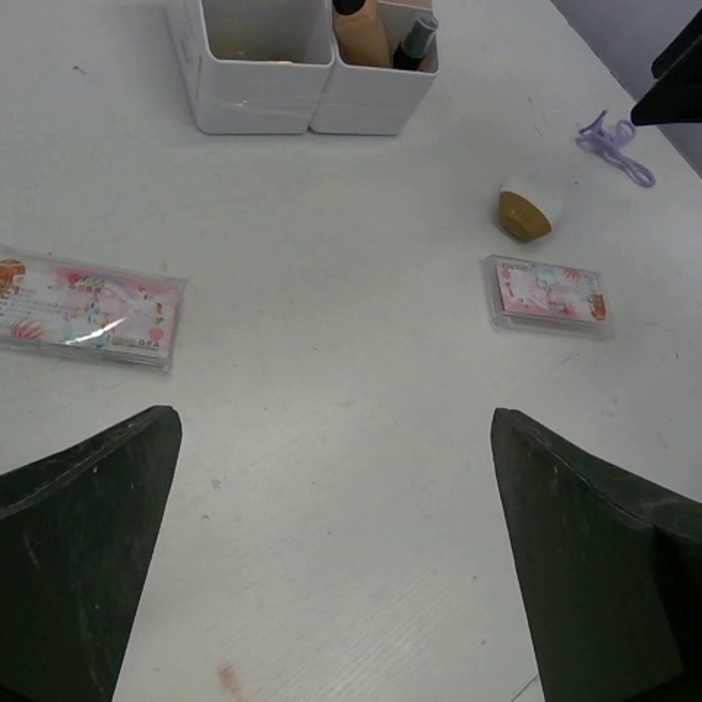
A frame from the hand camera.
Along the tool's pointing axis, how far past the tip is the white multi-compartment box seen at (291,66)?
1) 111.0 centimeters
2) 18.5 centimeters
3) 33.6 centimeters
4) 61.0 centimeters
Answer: 3) 33.6 centimeters
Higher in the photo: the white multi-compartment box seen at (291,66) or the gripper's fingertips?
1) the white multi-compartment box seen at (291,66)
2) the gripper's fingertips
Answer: 1) the white multi-compartment box seen at (291,66)
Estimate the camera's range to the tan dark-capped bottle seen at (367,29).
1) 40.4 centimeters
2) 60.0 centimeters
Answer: 1) 40.4 centimeters
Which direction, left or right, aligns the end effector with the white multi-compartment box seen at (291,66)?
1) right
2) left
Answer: 2) left
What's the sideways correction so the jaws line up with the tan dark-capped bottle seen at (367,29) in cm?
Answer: right by 1.3 centimeters
